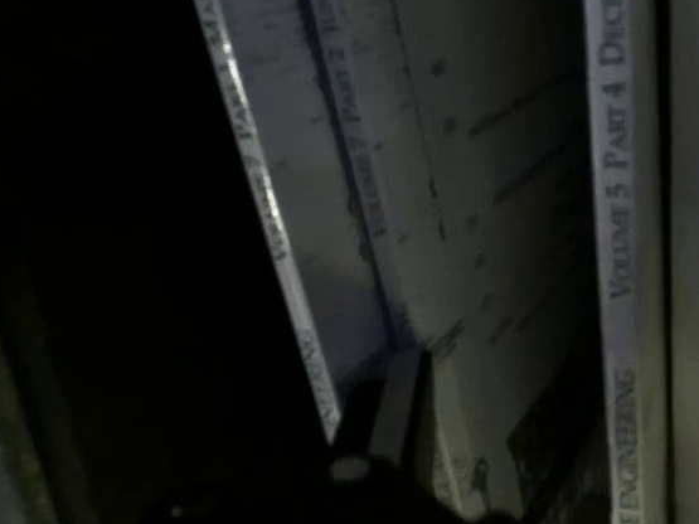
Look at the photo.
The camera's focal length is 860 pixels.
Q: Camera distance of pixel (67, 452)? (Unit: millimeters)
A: 159
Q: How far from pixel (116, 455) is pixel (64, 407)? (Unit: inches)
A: 0.6
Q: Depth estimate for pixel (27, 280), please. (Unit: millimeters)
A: 146
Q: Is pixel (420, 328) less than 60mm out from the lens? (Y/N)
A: N
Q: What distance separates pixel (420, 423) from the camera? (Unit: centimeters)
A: 12.8
